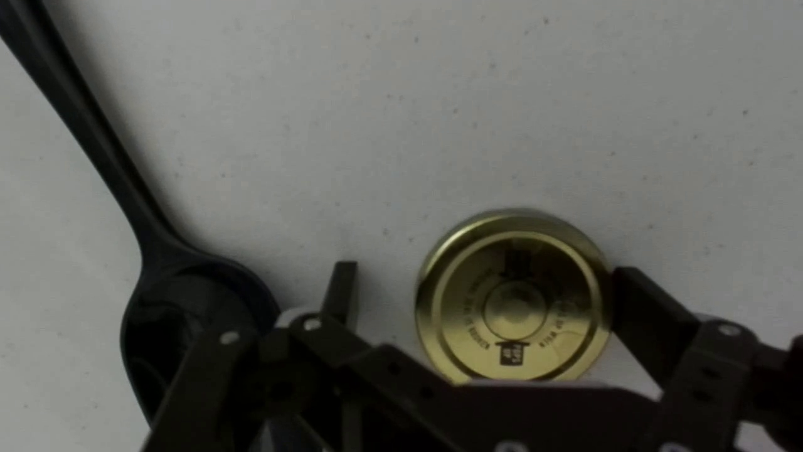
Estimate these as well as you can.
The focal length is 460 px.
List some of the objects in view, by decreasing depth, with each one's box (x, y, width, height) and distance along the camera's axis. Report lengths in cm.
1. gold metal jar lid: [416, 210, 196, 174]; 15.5 cm
2. black plastic spoon: [0, 0, 279, 422]; 14.2 cm

